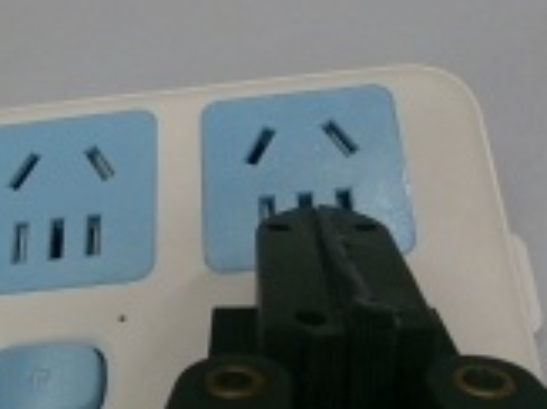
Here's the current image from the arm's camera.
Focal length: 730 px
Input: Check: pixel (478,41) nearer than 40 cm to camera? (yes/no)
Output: Yes.
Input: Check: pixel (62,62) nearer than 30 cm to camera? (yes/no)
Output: Yes.
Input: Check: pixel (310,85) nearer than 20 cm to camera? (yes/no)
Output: Yes.
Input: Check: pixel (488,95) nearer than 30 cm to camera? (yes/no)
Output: Yes.
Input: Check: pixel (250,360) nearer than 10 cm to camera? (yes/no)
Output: Yes.
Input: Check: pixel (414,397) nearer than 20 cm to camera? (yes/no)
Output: Yes.
